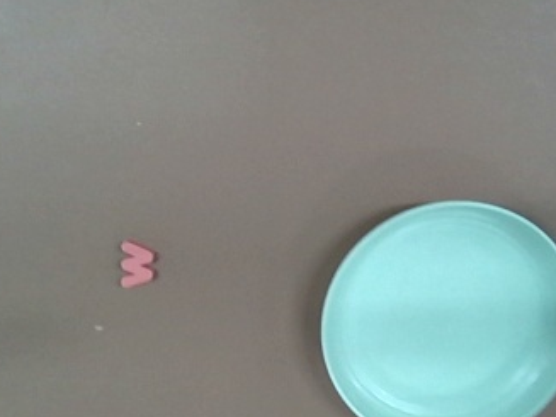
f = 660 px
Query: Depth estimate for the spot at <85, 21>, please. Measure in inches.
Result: about 18.9 inches
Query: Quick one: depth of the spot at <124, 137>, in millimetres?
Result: about 493 millimetres
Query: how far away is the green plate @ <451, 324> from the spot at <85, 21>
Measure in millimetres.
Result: about 354 millimetres
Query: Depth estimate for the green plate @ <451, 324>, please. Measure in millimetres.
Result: about 508 millimetres
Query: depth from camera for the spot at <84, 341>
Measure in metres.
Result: about 0.522 metres
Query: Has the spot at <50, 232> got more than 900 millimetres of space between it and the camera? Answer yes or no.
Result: no
